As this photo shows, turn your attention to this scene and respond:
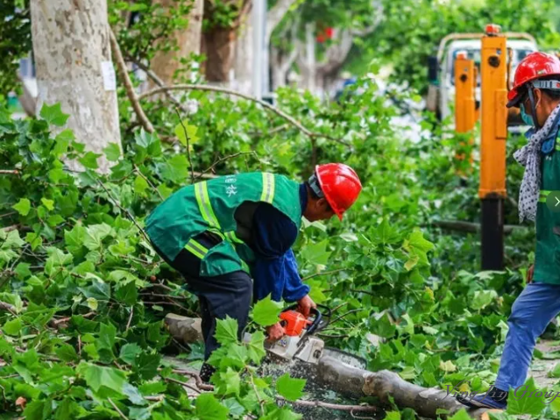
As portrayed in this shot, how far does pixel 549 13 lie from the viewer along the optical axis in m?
34.0

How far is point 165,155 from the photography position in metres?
9.96

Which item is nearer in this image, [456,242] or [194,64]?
[456,242]

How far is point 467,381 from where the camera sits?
7.67 metres

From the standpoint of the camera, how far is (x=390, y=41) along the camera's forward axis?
116 feet

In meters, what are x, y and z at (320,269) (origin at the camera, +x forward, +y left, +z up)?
(9.14, -0.27, -0.39)

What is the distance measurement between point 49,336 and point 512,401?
2509 mm

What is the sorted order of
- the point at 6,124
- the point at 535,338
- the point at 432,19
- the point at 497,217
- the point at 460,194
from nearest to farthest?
1. the point at 535,338
2. the point at 6,124
3. the point at 497,217
4. the point at 460,194
5. the point at 432,19

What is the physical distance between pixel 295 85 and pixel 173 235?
9408 millimetres

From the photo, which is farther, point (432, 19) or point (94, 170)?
point (432, 19)

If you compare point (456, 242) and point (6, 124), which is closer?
point (6, 124)

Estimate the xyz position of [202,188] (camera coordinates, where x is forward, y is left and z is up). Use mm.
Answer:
(7227, 406, 114)

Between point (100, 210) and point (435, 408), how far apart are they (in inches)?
128

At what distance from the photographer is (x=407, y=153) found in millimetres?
16663

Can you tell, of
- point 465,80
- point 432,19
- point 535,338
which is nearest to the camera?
point 535,338

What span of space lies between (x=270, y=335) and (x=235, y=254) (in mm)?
498

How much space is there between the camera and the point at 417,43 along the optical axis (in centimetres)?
3305

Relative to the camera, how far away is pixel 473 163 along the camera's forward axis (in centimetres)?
1507

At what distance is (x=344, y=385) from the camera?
777 cm

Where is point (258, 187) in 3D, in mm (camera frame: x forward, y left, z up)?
(7077, 107, 116)

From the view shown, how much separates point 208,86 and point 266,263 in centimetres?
588

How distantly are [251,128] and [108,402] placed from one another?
8.72 metres

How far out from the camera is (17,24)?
13.6 meters
